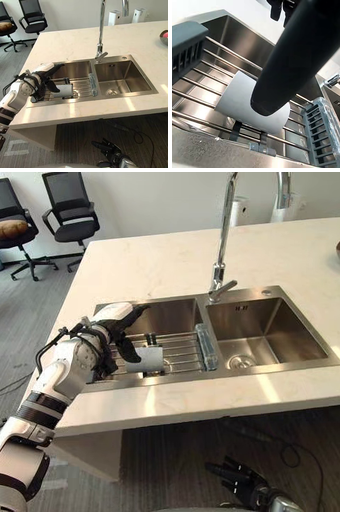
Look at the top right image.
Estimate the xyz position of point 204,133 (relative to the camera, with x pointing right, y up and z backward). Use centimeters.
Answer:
(-3.4, -3.4, -7.6)

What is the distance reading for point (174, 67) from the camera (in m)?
0.09

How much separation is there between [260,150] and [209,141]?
0.122 feet

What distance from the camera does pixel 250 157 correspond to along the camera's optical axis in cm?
6.9

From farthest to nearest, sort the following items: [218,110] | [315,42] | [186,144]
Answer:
[218,110]
[186,144]
[315,42]

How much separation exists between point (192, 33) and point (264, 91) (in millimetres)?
78

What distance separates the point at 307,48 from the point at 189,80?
116mm

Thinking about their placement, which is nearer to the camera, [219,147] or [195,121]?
[219,147]

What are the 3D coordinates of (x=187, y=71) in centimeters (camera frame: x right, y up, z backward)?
(-6.4, 1.2, -11.1)

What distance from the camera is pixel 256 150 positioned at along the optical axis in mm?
77

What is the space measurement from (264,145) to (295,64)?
9.7cm

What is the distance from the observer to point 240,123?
0.392 ft

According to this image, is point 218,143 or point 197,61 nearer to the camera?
point 218,143

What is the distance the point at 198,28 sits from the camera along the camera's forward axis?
98mm

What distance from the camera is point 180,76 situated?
0.341ft

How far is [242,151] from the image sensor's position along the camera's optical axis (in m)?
0.07

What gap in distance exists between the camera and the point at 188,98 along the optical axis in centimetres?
11.1

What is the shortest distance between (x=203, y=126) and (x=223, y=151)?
147 mm

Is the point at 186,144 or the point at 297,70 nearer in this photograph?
the point at 297,70

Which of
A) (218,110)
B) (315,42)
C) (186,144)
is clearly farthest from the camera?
(218,110)

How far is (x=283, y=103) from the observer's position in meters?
0.06

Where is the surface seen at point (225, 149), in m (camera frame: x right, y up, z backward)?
(-0.019, -0.042, -0.068)
